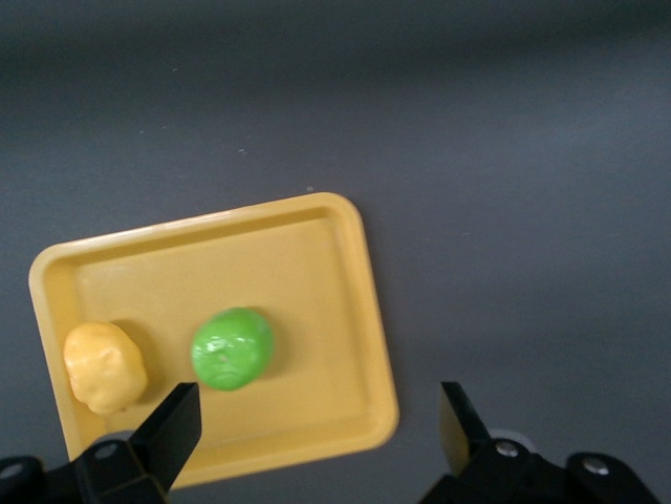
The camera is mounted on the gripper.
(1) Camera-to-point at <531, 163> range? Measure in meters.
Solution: 0.432 metres
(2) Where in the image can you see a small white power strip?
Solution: not visible
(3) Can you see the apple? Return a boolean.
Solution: true
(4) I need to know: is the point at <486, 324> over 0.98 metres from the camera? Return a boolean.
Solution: false
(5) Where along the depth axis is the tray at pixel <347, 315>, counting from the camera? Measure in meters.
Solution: 0.433 metres
